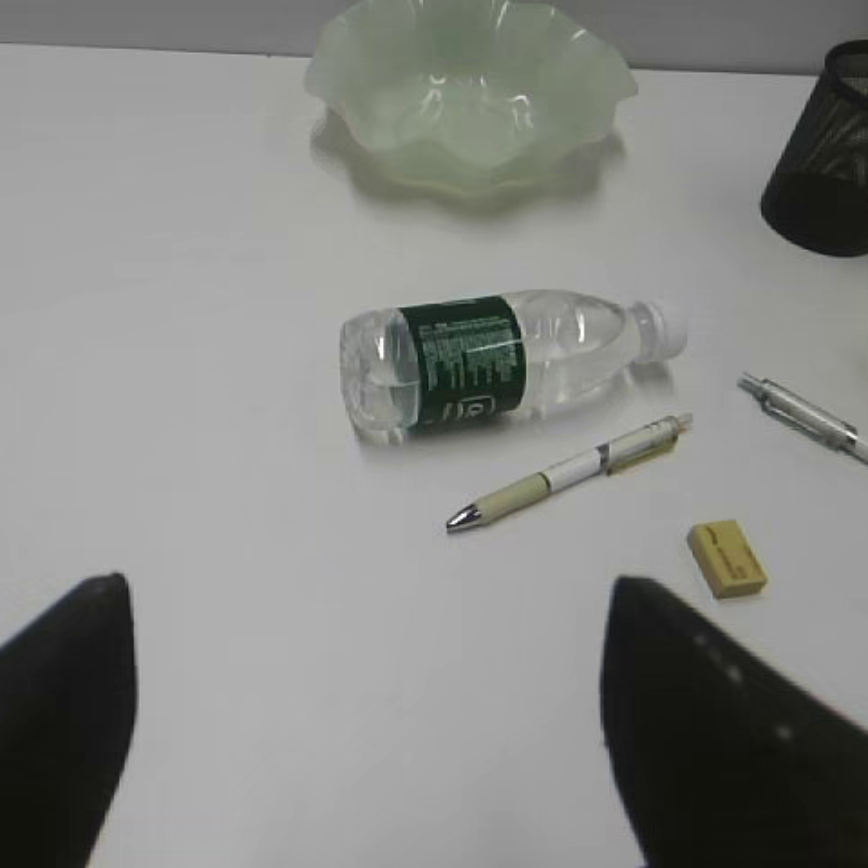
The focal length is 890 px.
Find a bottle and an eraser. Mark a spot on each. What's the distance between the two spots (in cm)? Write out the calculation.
Bottle: at (519, 351), depth: about 42.2 cm
Eraser: at (729, 565), depth: about 39.5 cm
Offset in the image plane: about 12.9 cm
Depth offset = 42.2 - 39.5 = 2.7 cm
Straight-line distance = sqrt(offset in the image plane^2 + depth offset^2) = sqrt(12.9^2 + 2.7^2) = 13.2 cm
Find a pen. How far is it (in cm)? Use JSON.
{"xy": [653, 438], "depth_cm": 44.5}
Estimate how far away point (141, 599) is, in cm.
38.2
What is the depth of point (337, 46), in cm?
60.4
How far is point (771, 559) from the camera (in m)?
0.41
